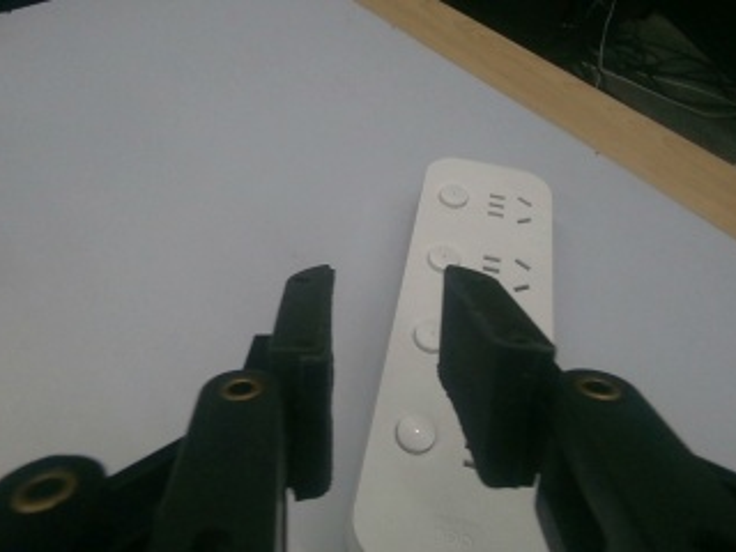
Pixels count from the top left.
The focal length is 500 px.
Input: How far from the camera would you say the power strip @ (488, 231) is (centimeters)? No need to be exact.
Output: Somewhere near 25 centimeters.
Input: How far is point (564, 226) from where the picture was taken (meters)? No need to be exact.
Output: About 0.30 meters from the camera.
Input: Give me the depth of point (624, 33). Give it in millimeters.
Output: Roughly 1936 millimeters.
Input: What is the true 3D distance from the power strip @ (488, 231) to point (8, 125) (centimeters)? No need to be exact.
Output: Just about 31 centimeters.
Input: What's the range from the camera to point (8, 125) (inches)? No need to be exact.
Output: Depth: 12 inches.
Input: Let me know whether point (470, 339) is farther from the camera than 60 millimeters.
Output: yep
